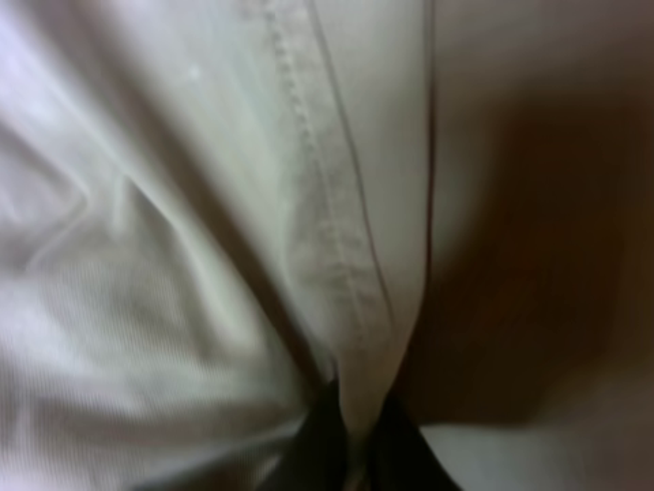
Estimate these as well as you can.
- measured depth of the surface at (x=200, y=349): 10.9 centimeters
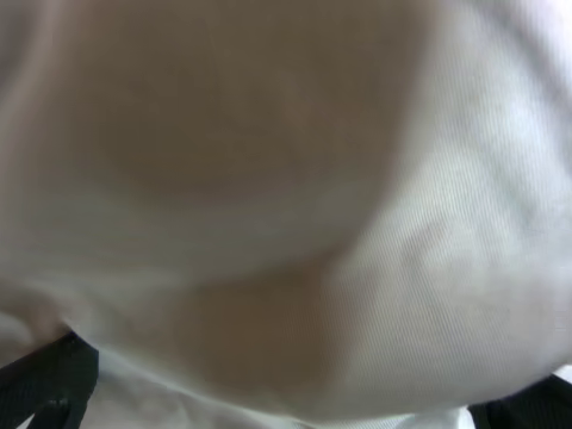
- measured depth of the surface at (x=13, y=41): 6.7 centimeters
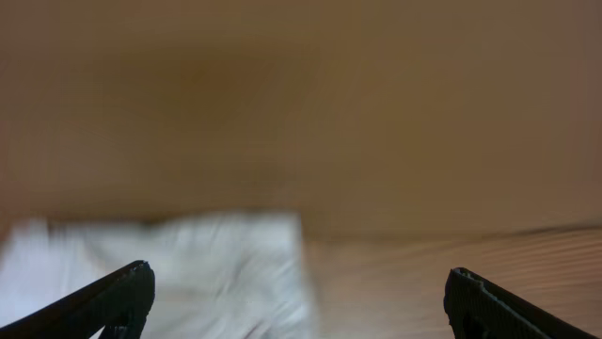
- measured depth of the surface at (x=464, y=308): 8.5 centimeters
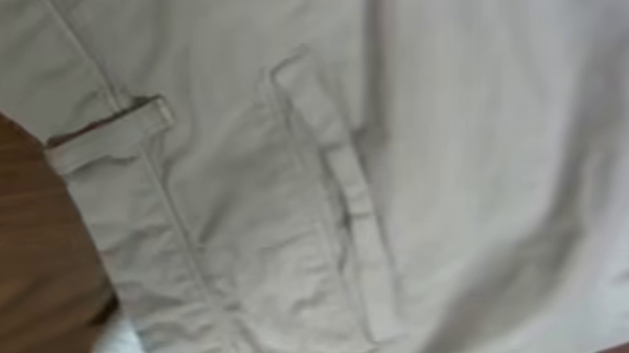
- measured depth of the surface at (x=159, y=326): 28.6 centimeters
